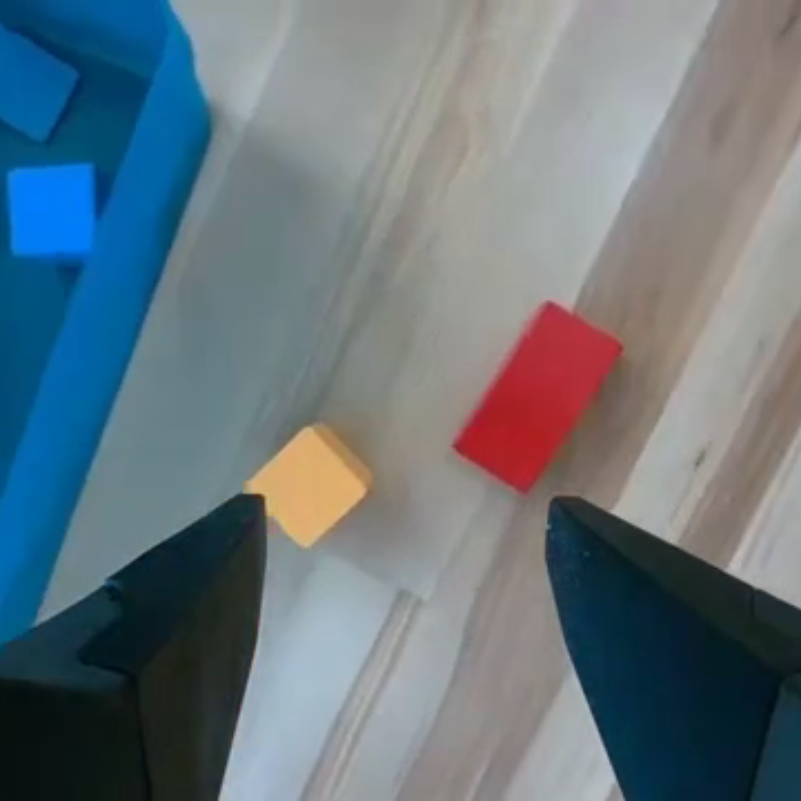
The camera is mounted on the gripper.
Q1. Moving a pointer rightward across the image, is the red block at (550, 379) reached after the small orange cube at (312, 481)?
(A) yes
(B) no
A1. A

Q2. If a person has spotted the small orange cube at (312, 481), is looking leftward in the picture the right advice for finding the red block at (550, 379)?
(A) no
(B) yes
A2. A

